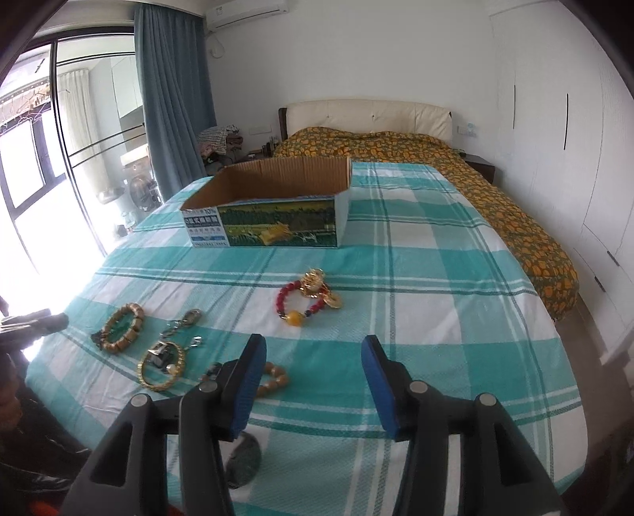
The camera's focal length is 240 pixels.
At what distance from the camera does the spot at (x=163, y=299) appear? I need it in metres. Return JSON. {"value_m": 0.316}
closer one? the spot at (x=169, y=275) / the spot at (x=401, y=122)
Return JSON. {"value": "spot at (x=169, y=275)"}
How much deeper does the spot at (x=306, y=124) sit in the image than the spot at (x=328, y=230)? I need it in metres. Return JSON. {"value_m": 1.700}
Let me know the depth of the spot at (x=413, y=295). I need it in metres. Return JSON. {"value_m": 0.278}
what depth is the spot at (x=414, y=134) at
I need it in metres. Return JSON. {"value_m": 1.870}
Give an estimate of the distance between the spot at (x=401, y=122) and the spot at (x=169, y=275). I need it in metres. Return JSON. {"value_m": 2.362}
